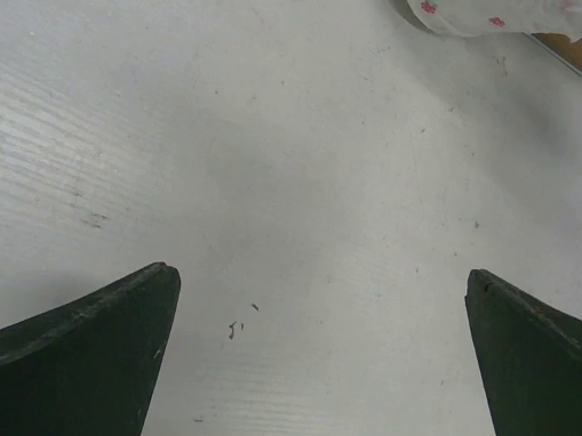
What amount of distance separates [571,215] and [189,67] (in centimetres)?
36.3

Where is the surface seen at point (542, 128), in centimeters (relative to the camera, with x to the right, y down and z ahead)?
(21.3, -7.6, 39.9)

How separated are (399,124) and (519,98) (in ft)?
0.46

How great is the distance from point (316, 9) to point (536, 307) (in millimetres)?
221

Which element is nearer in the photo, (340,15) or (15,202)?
(15,202)

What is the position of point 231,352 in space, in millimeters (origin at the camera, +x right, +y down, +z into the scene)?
(-29, 66, 248)

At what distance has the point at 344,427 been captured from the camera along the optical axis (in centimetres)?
28.6

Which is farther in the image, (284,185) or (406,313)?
(406,313)

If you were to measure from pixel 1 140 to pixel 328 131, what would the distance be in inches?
6.12

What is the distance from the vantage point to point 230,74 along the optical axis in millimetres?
246

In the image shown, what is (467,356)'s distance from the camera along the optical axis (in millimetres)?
347

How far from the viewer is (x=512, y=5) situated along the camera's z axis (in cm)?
25.4

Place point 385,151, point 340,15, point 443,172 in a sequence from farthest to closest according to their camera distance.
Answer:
point 443,172
point 385,151
point 340,15

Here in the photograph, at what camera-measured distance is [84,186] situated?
211mm

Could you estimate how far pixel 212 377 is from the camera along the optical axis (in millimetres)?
242

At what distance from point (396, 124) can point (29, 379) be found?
26.2cm

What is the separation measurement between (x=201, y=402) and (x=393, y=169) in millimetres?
173

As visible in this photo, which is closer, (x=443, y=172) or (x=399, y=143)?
(x=399, y=143)

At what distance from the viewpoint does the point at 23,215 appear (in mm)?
200

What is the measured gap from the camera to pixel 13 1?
197 millimetres

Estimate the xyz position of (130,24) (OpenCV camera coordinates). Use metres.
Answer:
(-0.069, -0.084, 0.221)

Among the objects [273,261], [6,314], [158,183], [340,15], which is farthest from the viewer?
[340,15]

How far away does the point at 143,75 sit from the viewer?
22.4 centimetres
